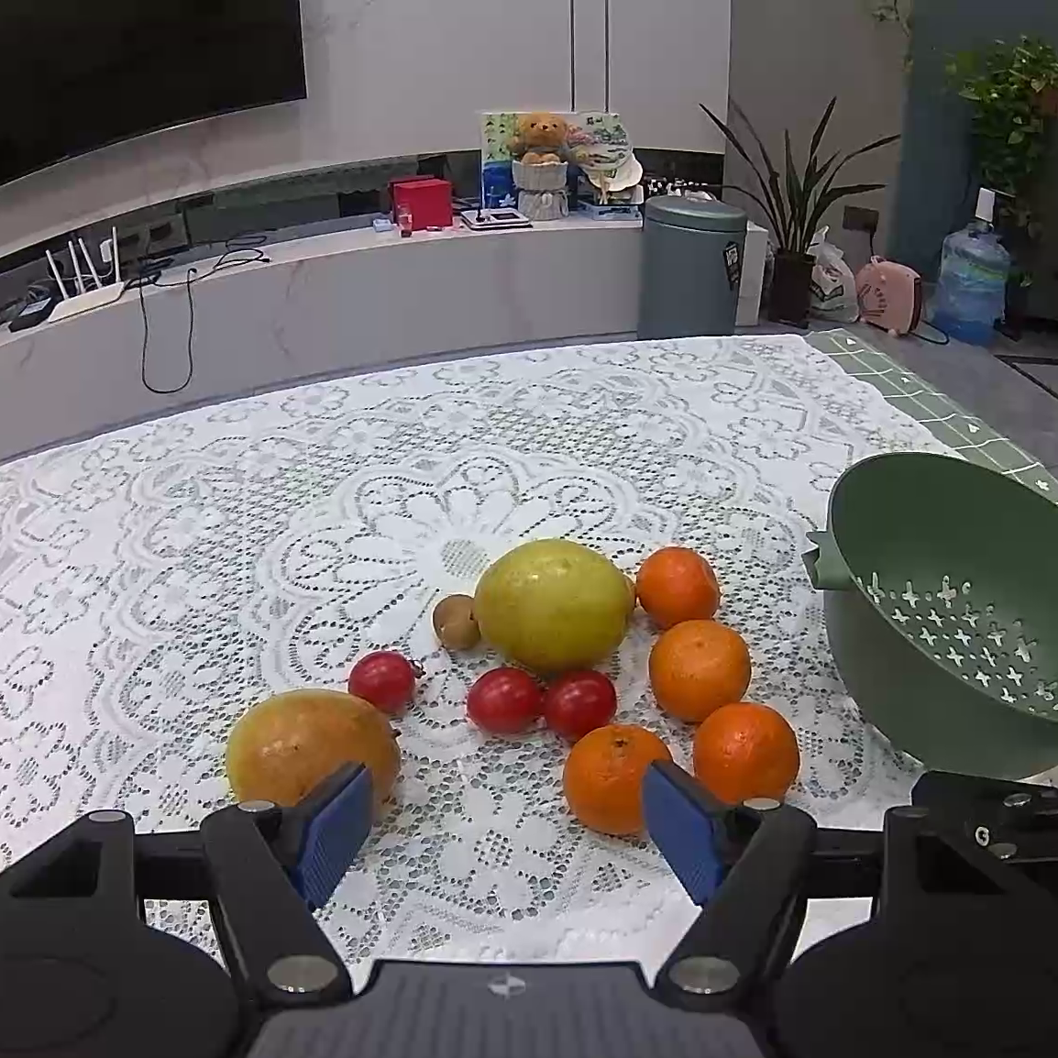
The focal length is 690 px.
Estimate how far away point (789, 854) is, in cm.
8.5
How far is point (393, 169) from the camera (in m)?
1.519
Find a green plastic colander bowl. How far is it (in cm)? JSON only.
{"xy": [984, 622], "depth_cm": 34.2}
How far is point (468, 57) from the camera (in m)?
1.317
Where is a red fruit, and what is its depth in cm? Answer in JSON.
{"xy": [581, 701], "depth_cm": 28.9}
